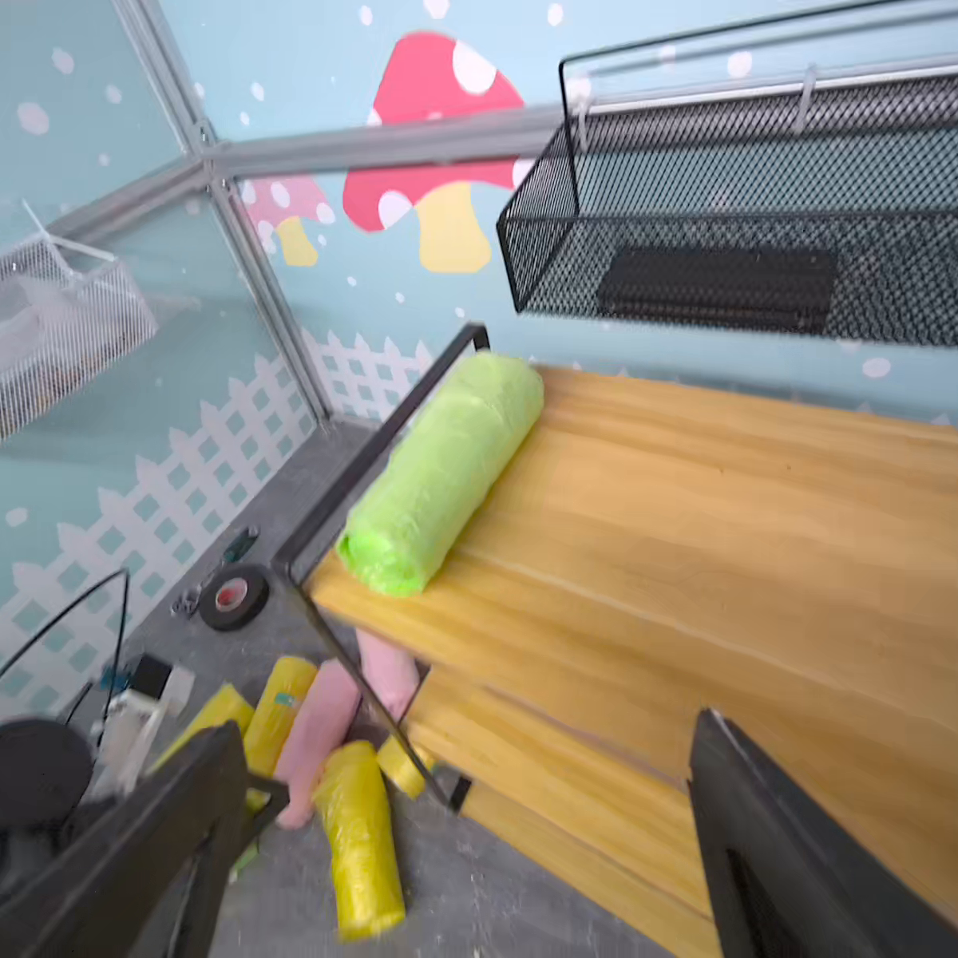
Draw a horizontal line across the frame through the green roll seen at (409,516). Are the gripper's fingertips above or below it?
below
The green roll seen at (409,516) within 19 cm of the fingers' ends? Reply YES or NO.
YES
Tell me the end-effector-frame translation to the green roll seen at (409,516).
left: 2.4 cm, down: 3.9 cm, forward: 14.2 cm
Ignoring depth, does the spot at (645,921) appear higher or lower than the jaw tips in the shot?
lower
